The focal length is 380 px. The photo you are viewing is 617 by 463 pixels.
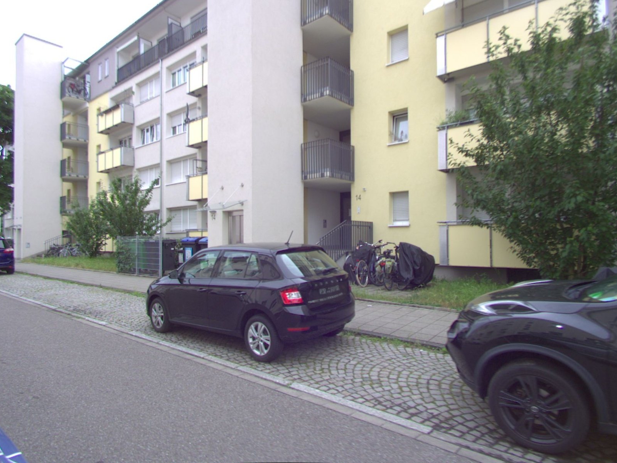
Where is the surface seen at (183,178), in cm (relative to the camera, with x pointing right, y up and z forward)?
(-719, 294, 2175)

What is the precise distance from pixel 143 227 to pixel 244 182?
34.0ft

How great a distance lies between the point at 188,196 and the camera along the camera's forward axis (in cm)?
1955

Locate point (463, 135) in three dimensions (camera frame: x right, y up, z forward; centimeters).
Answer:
(443, 268, 1128)

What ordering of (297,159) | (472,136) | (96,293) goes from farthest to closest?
(297,159)
(96,293)
(472,136)

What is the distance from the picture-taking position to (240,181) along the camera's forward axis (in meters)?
12.3

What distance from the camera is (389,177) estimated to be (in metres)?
13.6

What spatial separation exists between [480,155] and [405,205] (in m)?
3.10

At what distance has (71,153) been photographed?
31581 mm

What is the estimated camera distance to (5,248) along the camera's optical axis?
16.4 m

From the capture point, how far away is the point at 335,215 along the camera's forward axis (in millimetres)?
17350

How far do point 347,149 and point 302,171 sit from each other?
1790 mm

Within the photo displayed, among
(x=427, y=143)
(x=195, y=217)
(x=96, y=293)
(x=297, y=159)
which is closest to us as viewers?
(x=96, y=293)

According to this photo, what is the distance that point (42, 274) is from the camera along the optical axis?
52.8ft

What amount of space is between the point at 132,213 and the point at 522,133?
17.2 meters

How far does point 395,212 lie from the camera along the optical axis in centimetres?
1372

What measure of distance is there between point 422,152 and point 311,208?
16.5 ft

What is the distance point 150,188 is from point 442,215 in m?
18.0

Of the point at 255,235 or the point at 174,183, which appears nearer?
the point at 255,235

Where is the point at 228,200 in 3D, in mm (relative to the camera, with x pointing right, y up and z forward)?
(-2665, 982, 12604)

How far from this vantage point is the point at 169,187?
22.1m

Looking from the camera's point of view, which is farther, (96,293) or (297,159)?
(297,159)

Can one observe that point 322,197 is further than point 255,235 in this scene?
Yes
